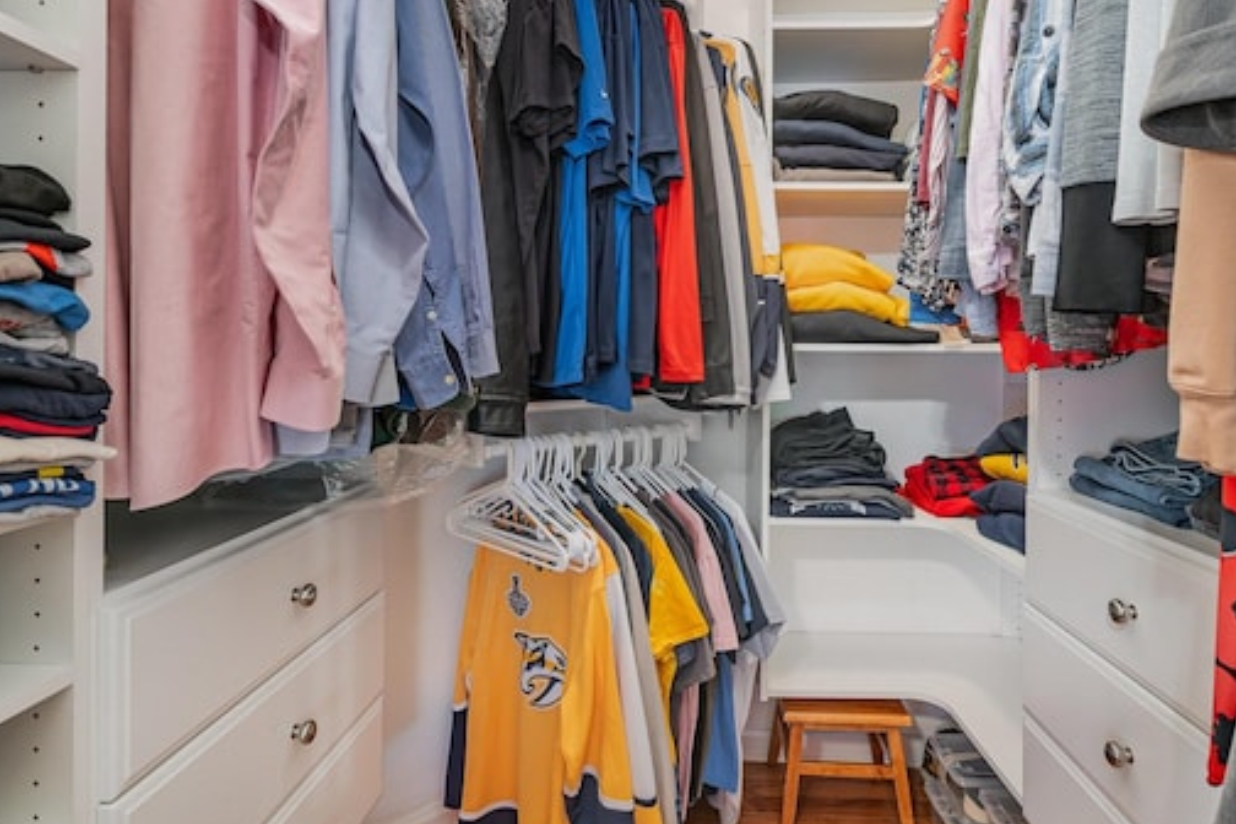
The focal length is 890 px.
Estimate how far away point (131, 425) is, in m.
0.96
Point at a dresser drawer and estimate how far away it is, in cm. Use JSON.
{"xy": [224, 631], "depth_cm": 106.8}
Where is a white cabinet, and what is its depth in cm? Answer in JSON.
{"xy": [896, 396], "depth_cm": 216.9}
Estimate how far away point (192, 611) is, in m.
1.02
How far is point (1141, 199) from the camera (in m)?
0.86
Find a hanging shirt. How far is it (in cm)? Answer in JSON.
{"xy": [521, 170], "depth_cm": 144.9}
